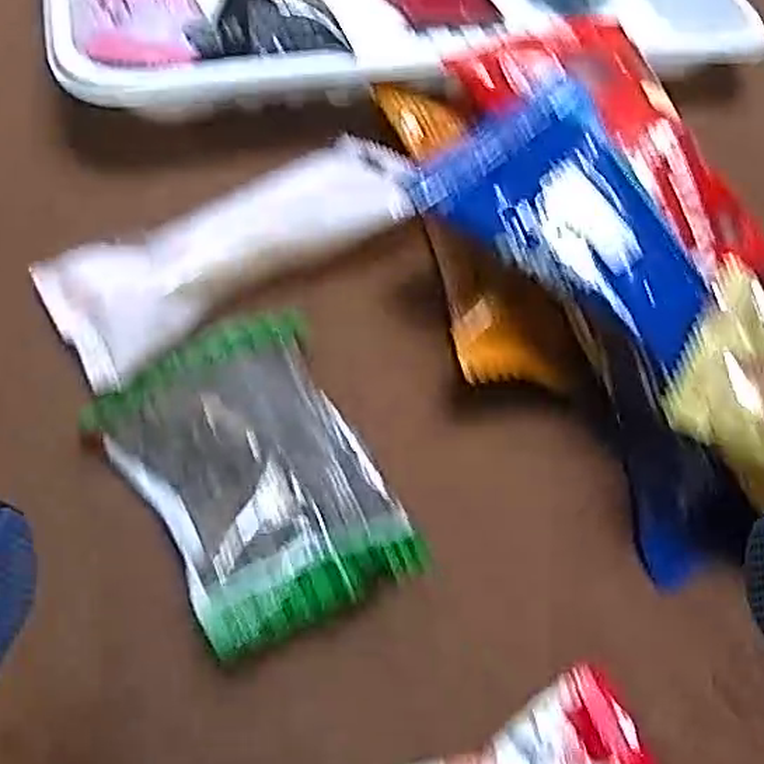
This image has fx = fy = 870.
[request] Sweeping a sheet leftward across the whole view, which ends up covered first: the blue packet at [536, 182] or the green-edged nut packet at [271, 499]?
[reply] the blue packet
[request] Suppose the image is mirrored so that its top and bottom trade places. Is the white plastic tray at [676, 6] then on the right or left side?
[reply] right
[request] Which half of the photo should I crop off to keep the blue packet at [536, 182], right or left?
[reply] left
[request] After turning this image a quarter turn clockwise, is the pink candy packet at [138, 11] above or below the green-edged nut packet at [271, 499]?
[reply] above
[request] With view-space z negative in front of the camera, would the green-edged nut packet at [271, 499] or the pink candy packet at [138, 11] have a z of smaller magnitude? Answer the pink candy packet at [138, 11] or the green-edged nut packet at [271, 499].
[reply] the green-edged nut packet
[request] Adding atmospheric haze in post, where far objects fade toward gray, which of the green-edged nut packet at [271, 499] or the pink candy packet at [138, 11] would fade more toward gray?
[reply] the pink candy packet
